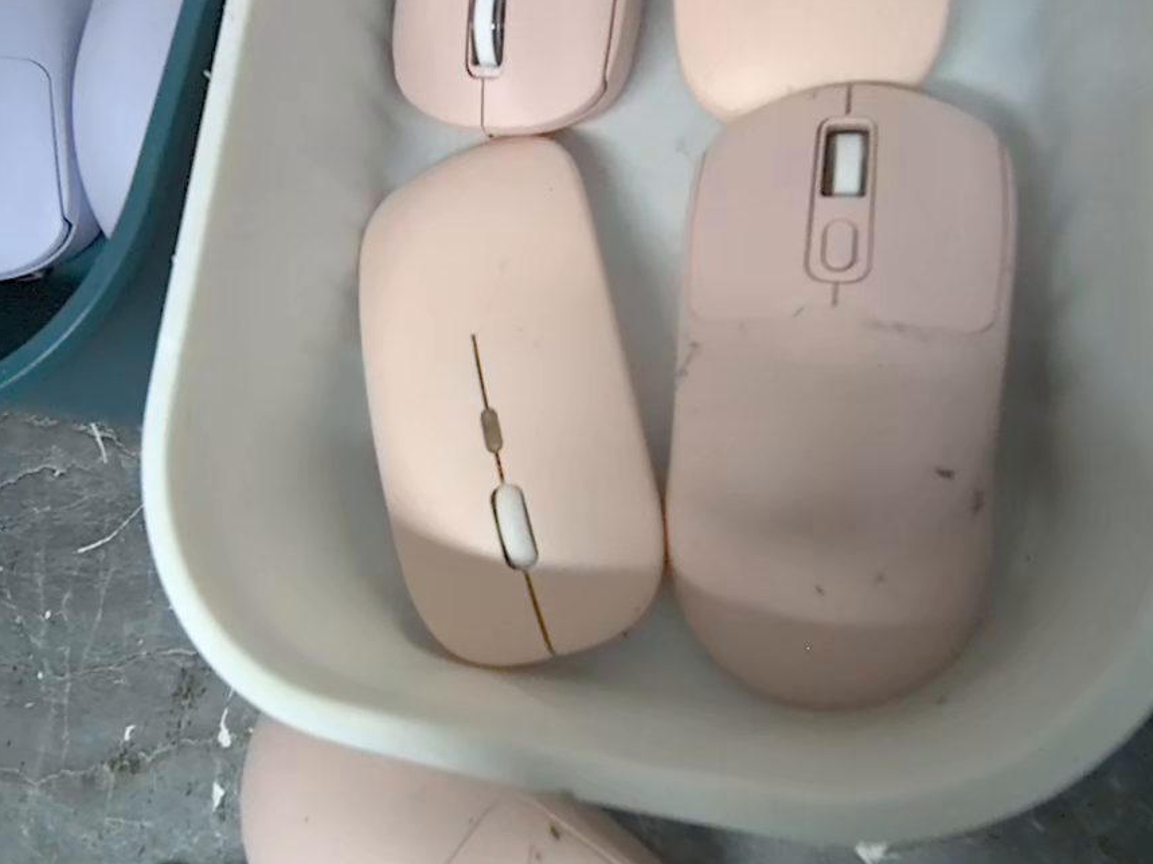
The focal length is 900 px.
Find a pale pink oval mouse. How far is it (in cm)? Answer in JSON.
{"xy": [845, 296], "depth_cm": 15.4}
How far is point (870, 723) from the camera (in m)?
0.143
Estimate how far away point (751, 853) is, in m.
0.174
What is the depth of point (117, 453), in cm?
24.7
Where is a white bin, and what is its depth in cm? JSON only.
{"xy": [621, 754], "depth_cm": 12.8}
